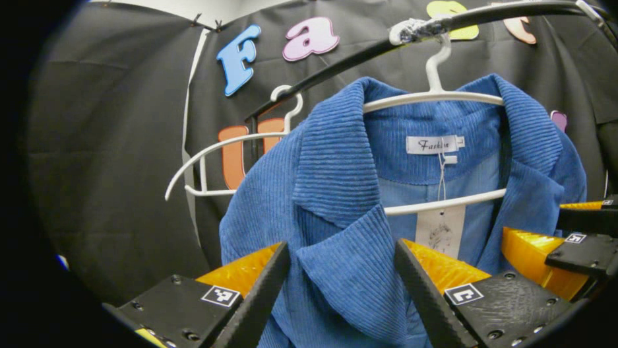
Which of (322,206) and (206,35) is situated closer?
(322,206)

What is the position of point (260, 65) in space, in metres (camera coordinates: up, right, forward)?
(0.457, -0.205, 0.695)

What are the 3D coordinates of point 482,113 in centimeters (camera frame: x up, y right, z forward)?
(5.4, 14.0, 12.2)

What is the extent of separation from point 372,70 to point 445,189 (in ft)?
1.844

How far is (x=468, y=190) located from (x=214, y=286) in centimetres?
19.1

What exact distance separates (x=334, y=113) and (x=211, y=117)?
79.9 centimetres

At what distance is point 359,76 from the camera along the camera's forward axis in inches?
22.42

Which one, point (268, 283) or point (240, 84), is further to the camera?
point (240, 84)

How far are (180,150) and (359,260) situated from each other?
85.7 centimetres

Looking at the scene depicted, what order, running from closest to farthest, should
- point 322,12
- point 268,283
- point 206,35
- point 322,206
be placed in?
point 268,283
point 322,206
point 322,12
point 206,35

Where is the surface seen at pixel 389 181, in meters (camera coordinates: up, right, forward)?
(-0.007, 0.059, 0.148)

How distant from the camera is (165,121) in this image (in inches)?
27.18

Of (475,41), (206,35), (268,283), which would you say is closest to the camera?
(268,283)

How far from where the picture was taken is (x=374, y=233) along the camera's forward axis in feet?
0.424

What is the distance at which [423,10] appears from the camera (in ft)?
1.483

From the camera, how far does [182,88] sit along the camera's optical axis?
73.6 centimetres

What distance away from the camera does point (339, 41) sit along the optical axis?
1.911ft

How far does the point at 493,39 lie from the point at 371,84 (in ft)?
2.551

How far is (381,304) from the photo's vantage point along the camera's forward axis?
11.5cm

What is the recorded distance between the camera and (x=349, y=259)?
0.129 metres

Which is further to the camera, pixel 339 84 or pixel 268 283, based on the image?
pixel 339 84

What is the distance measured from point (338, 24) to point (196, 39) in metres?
0.721

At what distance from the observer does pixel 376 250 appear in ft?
0.419
